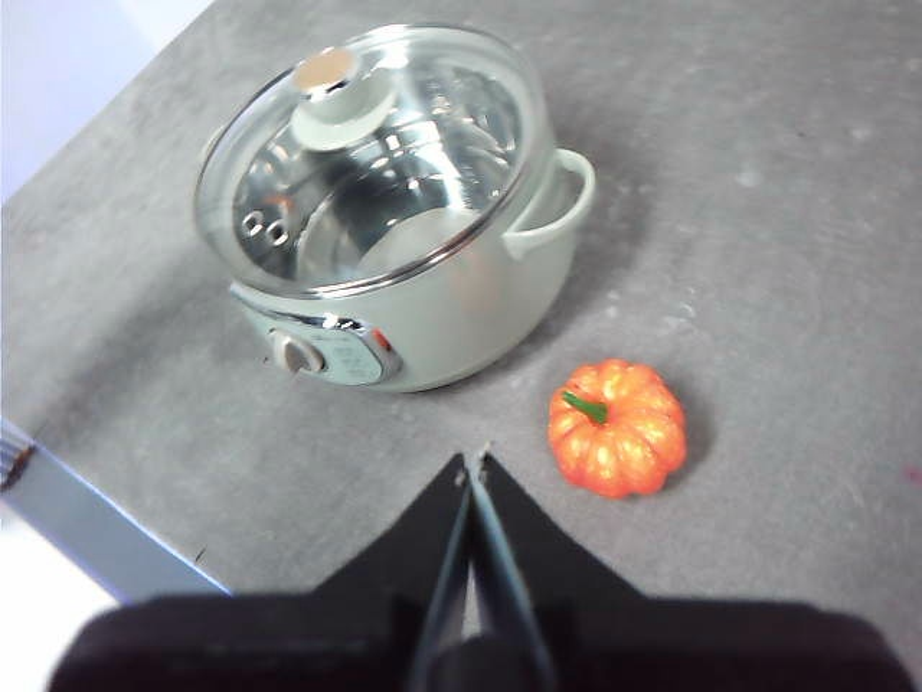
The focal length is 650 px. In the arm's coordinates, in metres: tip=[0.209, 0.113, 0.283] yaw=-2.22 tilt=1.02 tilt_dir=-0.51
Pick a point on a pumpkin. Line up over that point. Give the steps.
Pumpkin: at (615, 428)
Spot straight below the gripper: (581, 686)
Gap right in the image ≈ 0.036 m
Gap up in the image ≈ 0.120 m
Image right, in the arm's axes = (cos(yaw), sin(yaw)) = (cos(-2.22), sin(-2.22)) = (-0.605, -0.797)
Image up, in the arm's axes = (-sin(yaw), cos(yaw)) = (0.797, -0.605)
Move = gap right × image right + gap up × image up = 0.036 × (-0.605, -0.797) + 0.120 × (0.797, -0.605) = (0.074, -0.101) m
New position = tip + move = (0.209, 0.113) + (0.074, -0.101) = (0.283, 0.012) m
Length of the move = √(0.074² + (-0.101)²) = 0.125 m
Lined up already (within 0.02 m)? 0.125 ≥ 0.02, so no
